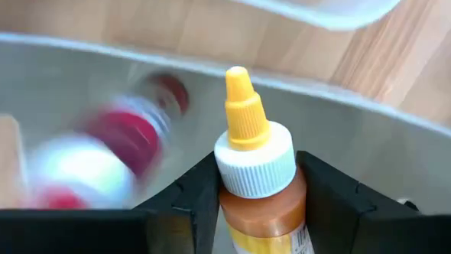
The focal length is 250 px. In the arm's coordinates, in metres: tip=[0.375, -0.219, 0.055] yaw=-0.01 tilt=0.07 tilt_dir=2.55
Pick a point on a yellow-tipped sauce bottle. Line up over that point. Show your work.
Yellow-tipped sauce bottle: at (254, 169)
Where the gripper would land: (257, 161)
Gap right in the image ≈ -0.002 m
Gap up in the image ≈ 0.014 m (measured parallel to the ground, though from here the point appears below the landing spot)
Image right, in the arm's axes = (cos(yaw), sin(yaw)) = (cos(-0.01), sin(-0.01)) = (1.000, -0.010)
Image up, in the arm's axes = (-sin(yaw), cos(yaw)) = (0.010, 1.000)
Move = gap right × image right + gap up × image up = -0.002 × (1.000, -0.010) + 0.014 × (0.010, 1.000) = (-0.002, 0.014) m
New position = tip + move = (0.375, -0.219) + (-0.002, 0.014) = (0.373, -0.205) m
Distance to move = √((-0.002)² + 0.014²) = 0.014 m
Lined up to begin with (within 0.02 m)? 0.014 < 0.02, so yes
